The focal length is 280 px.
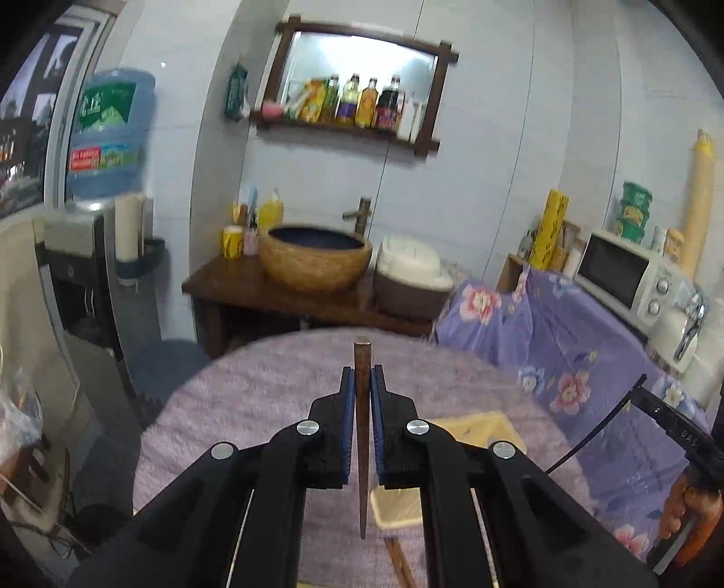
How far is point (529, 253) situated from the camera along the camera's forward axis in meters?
1.101

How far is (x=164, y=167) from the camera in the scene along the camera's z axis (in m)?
0.617

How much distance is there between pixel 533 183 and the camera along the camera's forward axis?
3.500 ft

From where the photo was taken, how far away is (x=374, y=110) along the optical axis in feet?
2.808

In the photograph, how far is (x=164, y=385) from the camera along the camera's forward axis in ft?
2.183

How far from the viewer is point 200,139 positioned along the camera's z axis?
609mm

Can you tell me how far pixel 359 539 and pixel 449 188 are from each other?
120.8cm

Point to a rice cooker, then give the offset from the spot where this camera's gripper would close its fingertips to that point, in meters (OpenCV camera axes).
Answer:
(412, 276), offset (0.132, -0.108, 0.600)

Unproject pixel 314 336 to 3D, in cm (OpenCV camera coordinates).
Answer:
(-11.0, 7.5, 63.2)

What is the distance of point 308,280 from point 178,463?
0.600m

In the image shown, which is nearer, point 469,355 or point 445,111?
point 469,355

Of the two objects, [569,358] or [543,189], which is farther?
[543,189]

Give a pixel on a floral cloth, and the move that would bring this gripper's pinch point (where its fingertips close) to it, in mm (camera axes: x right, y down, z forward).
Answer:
(565,329), offset (715, 58, 655)

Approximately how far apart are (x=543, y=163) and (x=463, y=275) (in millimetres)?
756

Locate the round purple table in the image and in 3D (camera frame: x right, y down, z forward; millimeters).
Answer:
(254,388), at (-190, 150, 446)

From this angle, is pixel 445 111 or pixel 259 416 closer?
pixel 259 416

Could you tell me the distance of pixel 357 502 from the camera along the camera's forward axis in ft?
0.981

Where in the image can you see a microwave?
(634, 276)

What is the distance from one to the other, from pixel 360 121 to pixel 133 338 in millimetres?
1108

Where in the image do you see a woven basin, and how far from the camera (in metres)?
[314, 260], 0.755 metres

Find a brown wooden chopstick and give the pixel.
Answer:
(362, 434)

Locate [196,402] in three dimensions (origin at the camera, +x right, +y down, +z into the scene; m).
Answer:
(-0.273, 0.164, 0.378)

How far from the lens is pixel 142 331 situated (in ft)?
2.389
